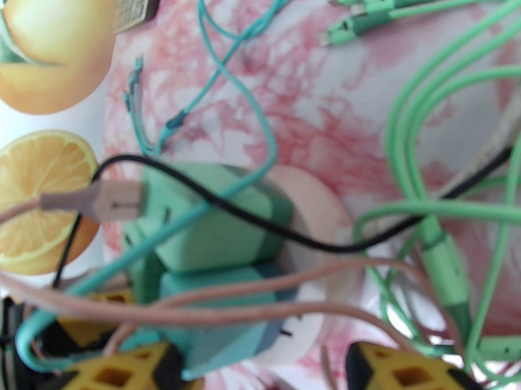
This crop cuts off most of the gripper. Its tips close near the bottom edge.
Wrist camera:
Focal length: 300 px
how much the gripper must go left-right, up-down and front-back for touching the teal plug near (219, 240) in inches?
0.6 to the left, 1.4 up, 0.9 forward
